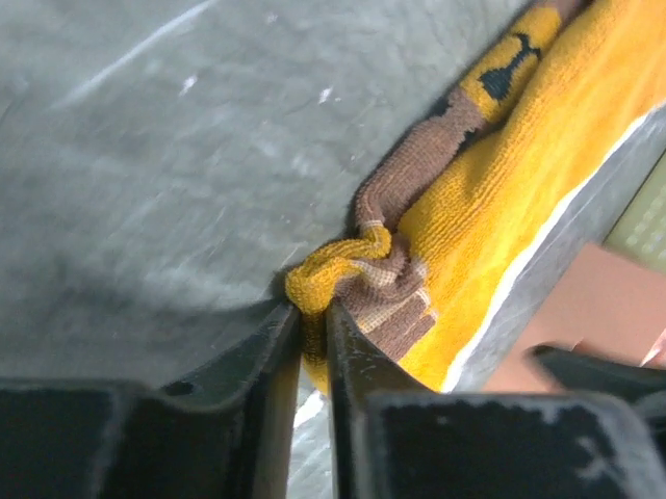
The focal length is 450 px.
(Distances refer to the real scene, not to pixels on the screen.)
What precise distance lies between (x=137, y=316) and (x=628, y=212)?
50.3 centimetres

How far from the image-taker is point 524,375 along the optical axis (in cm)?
39.6

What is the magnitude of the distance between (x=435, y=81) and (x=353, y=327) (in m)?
0.087

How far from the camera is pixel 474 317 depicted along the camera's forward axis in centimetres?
21.5

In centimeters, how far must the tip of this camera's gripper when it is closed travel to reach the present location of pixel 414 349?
6.0

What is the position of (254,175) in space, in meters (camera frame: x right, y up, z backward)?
(-0.020, 0.019, -0.114)

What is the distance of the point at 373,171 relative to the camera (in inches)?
5.78

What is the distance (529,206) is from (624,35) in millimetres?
77

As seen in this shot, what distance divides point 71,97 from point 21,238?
0.028 metres

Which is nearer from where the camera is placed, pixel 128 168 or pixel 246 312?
pixel 128 168

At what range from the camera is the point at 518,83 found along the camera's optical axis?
0.494 ft

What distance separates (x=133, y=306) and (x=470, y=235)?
0.358 feet

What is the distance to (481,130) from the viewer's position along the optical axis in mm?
149

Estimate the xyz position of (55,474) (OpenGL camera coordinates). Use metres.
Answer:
(-0.019, -0.015, -0.030)

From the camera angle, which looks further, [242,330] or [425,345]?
[425,345]

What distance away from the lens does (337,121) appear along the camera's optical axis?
0.409 feet

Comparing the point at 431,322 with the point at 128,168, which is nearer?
the point at 128,168

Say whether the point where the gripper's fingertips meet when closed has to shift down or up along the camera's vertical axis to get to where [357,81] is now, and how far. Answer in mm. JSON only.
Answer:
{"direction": "up", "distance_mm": 64}

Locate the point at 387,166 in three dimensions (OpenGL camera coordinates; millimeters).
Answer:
(17, 27, -145)

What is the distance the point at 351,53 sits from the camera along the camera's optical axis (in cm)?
11.7

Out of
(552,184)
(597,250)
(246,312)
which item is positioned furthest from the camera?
(597,250)

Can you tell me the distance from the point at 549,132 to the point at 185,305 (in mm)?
141

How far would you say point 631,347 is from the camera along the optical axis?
1.198ft

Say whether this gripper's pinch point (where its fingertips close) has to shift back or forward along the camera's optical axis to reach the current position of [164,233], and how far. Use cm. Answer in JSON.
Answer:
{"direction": "back", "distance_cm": 4.5}

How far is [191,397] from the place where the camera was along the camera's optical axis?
68mm

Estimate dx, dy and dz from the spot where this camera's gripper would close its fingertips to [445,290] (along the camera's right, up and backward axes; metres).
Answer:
(0.050, 0.003, -0.021)

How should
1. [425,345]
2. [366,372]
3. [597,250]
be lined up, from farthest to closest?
[597,250] → [425,345] → [366,372]
